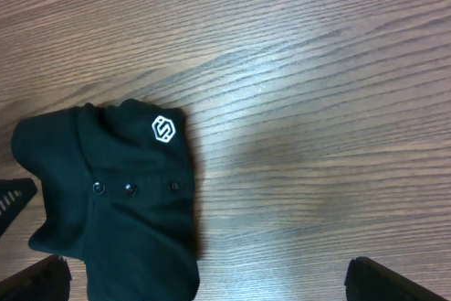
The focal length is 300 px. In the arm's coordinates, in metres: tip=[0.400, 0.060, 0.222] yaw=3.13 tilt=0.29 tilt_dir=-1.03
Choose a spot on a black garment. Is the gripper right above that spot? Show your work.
Black garment: at (105, 155)
Where the gripper would land: (242, 157)
Gap right in the picture ≈ -0.135 m
Gap up in the picture ≈ 0.003 m
Picture right, in the arm's axes = (cos(yaw), sin(yaw)) = (cos(3.13), sin(3.13)) = (-1.000, 0.012)
Picture up, in the arm's axes = (-sin(yaw), cos(yaw)) = (-0.012, -1.000)
Move = gap right × picture right + gap up × picture up = -0.135 × (-1.000, 0.012) + 0.003 × (-0.012, -1.000) = (0.135, -0.005) m
Target = tip + move = (0.400, 0.060) + (0.135, -0.005) = (0.535, 0.055) m
Distance to move = √(0.135² + (-0.005)²) = 0.135 m
Lined up (within 0.02 m)? 0.135 ≥ 0.02, so no
